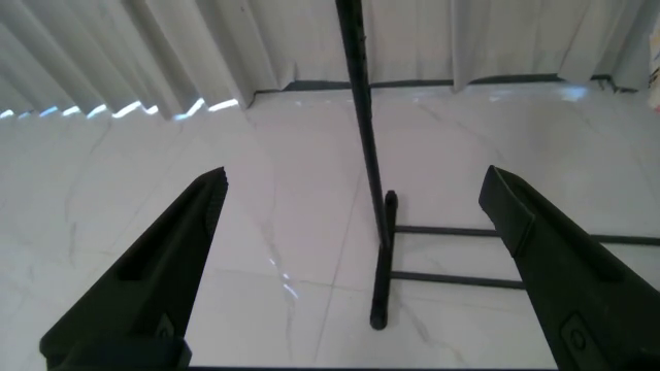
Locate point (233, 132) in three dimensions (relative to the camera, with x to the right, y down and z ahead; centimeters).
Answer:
(-41.3, -23.6, 145.8)

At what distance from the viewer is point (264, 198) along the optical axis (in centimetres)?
115.7

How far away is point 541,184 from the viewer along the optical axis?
972 mm

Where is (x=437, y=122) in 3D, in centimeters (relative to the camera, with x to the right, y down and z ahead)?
(40.9, -24.1, 125.0)

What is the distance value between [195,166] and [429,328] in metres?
1.046

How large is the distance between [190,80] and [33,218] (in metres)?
0.863

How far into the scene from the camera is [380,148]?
1.199 metres

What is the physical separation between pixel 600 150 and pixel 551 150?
5.25 inches

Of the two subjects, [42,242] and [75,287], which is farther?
[42,242]

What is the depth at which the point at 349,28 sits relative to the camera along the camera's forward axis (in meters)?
0.474

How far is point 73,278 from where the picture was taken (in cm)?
108.6

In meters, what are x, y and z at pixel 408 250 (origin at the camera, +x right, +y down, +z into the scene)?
(0.220, 0.177, 0.916)

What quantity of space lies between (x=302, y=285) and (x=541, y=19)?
120.2 cm

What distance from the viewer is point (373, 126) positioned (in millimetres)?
1292

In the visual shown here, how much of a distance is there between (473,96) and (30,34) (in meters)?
2.009

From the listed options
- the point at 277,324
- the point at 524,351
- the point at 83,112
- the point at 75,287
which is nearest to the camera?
the point at 524,351

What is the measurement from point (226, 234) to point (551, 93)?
1.268m

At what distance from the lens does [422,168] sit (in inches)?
43.78

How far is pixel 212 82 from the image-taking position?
5.032 ft

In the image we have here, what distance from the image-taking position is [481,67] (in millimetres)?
1299

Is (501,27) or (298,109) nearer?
(501,27)

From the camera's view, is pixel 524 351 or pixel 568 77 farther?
pixel 568 77

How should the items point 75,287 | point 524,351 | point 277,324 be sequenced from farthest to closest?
point 75,287
point 277,324
point 524,351
